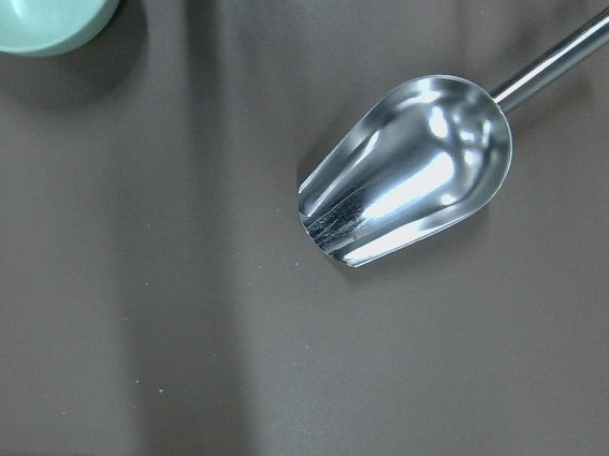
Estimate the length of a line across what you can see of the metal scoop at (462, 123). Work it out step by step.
True span ≈ 8.3 cm
Endpoints: (438, 75), (496, 191)
Span in pixels = √((496 - 438)² + (191 - 75)²) = 130 px
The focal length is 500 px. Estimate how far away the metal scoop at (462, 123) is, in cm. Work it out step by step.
Depth = focal length · true span / span in pixels = 500 · 8.3 / 130 = 31.9 cm
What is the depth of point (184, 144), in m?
0.372
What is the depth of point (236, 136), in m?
0.370
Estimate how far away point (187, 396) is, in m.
0.383
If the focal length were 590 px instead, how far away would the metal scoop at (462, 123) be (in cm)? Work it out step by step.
Depth = focal length · true span / span in pixels = 590 · 8.3 / 130 = 37.7 cm
